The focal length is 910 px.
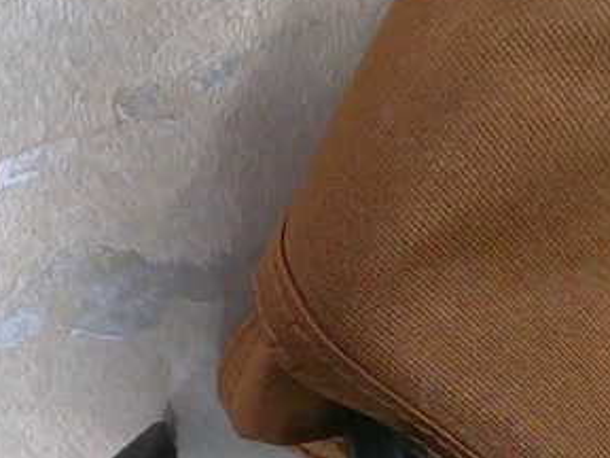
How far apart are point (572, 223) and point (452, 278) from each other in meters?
0.015

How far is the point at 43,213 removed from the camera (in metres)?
0.127

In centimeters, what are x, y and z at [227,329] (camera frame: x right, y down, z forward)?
(-1.2, 1.5, 13.8)

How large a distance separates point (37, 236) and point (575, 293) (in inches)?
2.88

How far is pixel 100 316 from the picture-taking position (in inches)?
5.36

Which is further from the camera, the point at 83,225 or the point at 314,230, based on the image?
the point at 83,225

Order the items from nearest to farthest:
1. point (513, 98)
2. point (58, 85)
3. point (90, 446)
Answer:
point (513, 98) < point (58, 85) < point (90, 446)

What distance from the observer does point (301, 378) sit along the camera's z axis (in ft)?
0.376

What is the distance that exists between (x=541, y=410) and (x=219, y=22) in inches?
2.49

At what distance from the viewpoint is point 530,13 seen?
93mm

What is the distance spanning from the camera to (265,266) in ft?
0.372

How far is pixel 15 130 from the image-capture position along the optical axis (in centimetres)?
12.1

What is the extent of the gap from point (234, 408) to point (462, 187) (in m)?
0.047

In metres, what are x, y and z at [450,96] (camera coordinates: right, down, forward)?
(0.015, -0.014, 0.097)

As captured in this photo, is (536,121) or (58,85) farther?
(58,85)

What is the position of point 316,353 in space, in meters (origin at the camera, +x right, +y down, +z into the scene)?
(0.001, 0.015, 0.110)

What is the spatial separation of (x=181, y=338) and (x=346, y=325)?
0.040 meters

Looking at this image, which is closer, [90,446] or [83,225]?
[83,225]

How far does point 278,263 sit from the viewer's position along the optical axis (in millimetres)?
110

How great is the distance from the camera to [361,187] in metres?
0.103

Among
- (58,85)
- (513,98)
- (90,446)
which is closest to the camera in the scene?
(513,98)

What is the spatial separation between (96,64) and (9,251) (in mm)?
31

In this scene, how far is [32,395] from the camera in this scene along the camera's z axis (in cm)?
14.3
